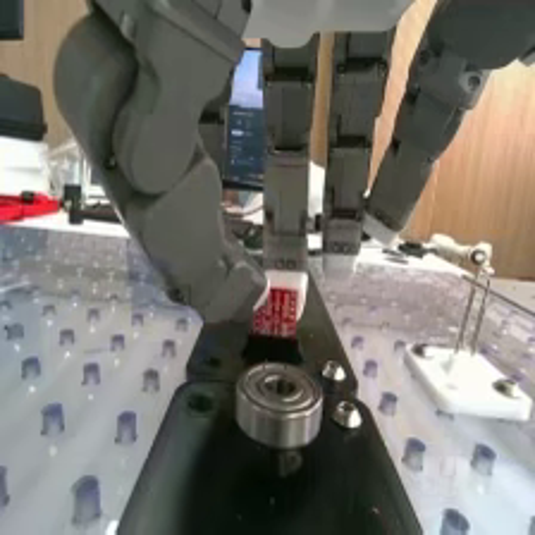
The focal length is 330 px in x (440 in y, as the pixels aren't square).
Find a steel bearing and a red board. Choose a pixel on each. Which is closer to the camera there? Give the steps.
Steel bearing: pixel (278, 407), depth ≈ 8.4 cm
Red board: pixel (275, 314), depth ≈ 14.9 cm
Depths: 8.4 < 14.9
Answer: steel bearing
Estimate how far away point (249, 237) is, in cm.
70.9
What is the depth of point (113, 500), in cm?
8.6
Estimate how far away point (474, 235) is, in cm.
267.6
